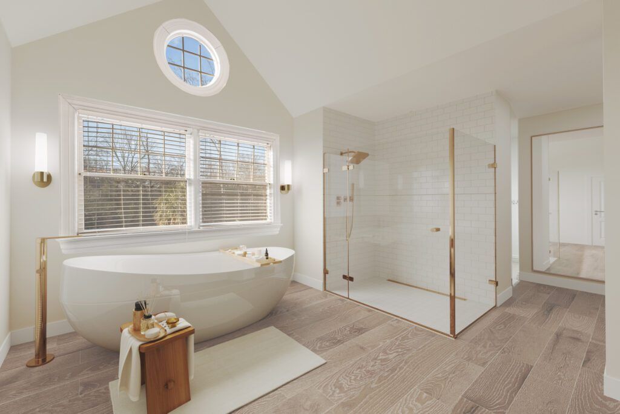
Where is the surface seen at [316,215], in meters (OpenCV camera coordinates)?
(0.10, 0.12, 3.87)

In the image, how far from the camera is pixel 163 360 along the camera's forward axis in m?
1.60

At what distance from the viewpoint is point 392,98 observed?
3492 millimetres

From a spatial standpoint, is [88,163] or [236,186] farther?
[236,186]

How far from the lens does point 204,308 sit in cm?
233

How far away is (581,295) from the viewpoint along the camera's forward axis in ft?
11.8

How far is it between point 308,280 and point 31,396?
9.48 ft

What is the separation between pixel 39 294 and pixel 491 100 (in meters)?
4.82

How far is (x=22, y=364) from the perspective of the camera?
2.11m

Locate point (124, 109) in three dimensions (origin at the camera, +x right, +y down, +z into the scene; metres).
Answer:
(-1.95, -1.03, 2.87)

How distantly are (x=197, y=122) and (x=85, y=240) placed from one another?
1.73 meters

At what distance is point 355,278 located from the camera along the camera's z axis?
3.61 m

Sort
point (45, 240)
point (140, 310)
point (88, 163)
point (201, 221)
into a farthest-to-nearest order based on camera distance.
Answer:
point (201, 221) → point (88, 163) → point (45, 240) → point (140, 310)

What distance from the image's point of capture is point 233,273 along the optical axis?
246 cm

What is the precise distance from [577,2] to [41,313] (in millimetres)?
4517

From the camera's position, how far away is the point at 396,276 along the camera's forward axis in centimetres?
368

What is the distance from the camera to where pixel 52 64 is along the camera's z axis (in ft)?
8.25

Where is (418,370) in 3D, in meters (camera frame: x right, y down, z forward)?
(0.81, 1.22, 2.04)

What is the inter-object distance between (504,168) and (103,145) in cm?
464

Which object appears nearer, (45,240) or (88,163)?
(45,240)

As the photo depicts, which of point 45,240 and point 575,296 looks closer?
point 45,240

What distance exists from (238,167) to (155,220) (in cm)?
124

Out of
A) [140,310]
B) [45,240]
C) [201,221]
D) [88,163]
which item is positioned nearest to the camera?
[140,310]
